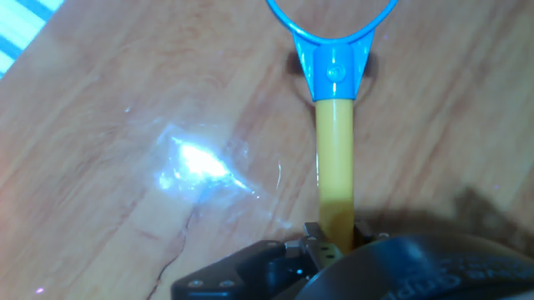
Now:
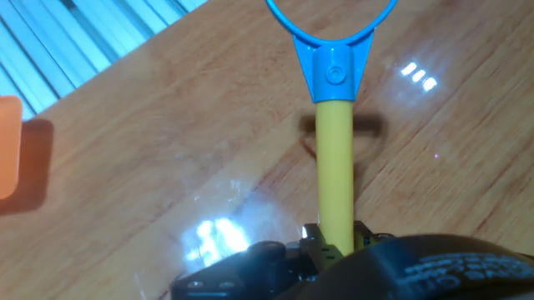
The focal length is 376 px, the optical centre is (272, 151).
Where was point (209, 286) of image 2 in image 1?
on the gripper
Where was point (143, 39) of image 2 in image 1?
[42, 21]
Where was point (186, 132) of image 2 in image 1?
[126, 122]
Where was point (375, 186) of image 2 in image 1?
hidden
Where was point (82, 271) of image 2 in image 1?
[65, 288]
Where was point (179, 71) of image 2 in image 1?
[97, 52]
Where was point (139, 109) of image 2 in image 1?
[66, 107]
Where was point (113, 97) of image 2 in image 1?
[31, 99]
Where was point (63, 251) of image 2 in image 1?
[39, 274]
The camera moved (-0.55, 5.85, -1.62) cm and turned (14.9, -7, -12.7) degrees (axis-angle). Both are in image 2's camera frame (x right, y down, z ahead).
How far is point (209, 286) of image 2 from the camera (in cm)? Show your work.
In image 1: it moves with the camera, so can't triangulate
Estimated depth ≈ 10.9 cm
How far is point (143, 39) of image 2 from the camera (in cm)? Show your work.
In image 1: (42, 21)
Lens distortion: small
With the camera's turn undone = (42, 21) rotated by (-14.9, 7, 12.7) degrees = (132, 91)
Disparity in y = 91 − 39 = 52 px
Pixels from centre = 91 − 151 = -60 px
Depth = (focal length × move down − pixels from centre × move ahead) ÷ disparity = (376 × 5.85 − (-60) × (-1.62)) ÷ 52 = (2199.6 − 97.2) ÷ 52 = 2102.4 ÷ 52 = 40.4 cm
